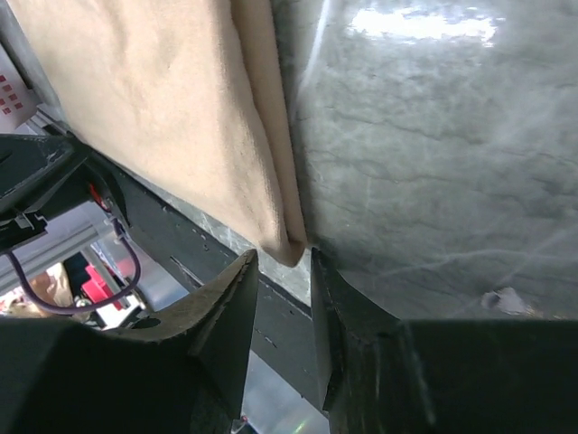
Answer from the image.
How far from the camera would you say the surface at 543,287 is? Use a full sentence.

Seen from the camera, the surface at 543,287 lies at a depth of 0.083 m.

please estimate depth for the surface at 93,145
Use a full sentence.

The surface at 93,145 lies at roughly 0.258 m from the camera.

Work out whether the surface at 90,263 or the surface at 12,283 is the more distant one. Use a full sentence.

Given the surface at 90,263 and the surface at 12,283, the farther one from the lens is the surface at 90,263.

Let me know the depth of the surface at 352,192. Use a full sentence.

Relative to the camera, the surface at 352,192 sits at a depth of 0.113 m.

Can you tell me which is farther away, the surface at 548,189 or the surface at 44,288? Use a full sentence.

Looking at the surface at 548,189 and the surface at 44,288, the one further back is the surface at 44,288.

